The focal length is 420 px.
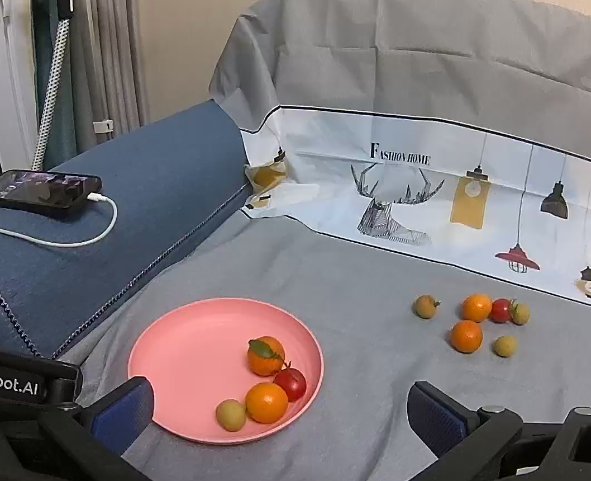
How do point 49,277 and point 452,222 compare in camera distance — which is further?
point 452,222

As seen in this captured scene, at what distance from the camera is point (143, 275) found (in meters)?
0.514

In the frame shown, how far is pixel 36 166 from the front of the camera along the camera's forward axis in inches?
30.27

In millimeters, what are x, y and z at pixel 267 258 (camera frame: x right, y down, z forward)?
(-40, 25, 602)

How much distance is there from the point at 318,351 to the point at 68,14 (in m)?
0.817

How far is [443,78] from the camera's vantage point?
66.3 cm

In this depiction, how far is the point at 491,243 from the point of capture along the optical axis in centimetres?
64.8

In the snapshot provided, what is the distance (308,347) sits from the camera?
1.405ft

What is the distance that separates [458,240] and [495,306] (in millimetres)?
182

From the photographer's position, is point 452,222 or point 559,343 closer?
point 559,343

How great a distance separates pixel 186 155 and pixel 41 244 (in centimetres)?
29.0

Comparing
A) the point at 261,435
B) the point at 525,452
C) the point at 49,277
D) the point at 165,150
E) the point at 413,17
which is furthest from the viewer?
the point at 413,17

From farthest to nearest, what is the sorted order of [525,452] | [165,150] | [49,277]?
[165,150] → [49,277] → [525,452]

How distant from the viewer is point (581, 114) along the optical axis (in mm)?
602

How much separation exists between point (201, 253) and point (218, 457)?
33.2 cm

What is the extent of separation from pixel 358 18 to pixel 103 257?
605mm

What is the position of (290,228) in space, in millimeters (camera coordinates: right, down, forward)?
(-8, -19, 673)

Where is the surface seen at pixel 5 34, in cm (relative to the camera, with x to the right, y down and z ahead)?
(-78.5, -59.8, 84.8)

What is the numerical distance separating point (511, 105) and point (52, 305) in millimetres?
741

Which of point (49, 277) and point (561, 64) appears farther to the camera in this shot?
point (561, 64)

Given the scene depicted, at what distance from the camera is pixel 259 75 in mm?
747

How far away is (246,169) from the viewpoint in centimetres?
75.2

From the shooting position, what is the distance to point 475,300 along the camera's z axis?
0.495 m
